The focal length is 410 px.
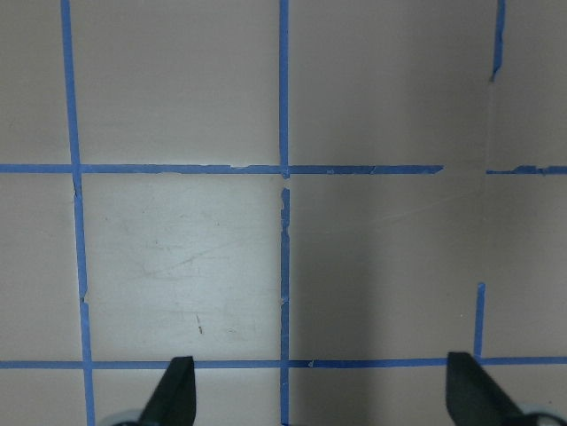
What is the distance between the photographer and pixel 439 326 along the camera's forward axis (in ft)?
1.664

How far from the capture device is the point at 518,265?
500 millimetres

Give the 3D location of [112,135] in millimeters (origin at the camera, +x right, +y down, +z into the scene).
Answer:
(-197, -90, 465)

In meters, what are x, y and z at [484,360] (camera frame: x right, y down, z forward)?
(0.249, 0.183, 0.515)

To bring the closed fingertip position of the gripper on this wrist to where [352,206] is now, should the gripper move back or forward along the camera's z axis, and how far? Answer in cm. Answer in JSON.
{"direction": "forward", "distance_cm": 32.4}

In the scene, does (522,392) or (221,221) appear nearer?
(221,221)

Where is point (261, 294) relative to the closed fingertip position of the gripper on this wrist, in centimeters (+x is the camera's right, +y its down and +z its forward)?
(-4.2, 3.8, 33.5)

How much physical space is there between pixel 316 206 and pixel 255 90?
149 millimetres

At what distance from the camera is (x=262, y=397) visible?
51.3cm

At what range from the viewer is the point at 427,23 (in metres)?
0.459

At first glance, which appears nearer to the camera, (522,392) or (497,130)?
(497,130)

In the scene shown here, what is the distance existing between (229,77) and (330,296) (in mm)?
281

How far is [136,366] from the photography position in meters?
0.504

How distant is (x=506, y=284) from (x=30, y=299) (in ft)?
1.884

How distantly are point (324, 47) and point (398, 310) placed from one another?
0.320 metres

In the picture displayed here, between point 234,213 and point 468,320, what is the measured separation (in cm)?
31.6

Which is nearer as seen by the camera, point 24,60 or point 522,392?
point 24,60

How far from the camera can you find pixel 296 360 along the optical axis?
0.508 metres

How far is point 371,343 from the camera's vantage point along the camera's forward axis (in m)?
0.508

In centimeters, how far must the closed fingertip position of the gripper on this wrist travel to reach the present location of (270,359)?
36.9

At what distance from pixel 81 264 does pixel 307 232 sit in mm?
270

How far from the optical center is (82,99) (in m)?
0.459

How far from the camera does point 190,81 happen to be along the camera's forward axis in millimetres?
460

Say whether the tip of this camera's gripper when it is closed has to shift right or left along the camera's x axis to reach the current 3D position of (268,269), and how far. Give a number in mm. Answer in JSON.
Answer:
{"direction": "left", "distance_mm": 33}

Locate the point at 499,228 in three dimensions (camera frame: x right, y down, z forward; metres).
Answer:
(0.256, 0.017, 0.493)
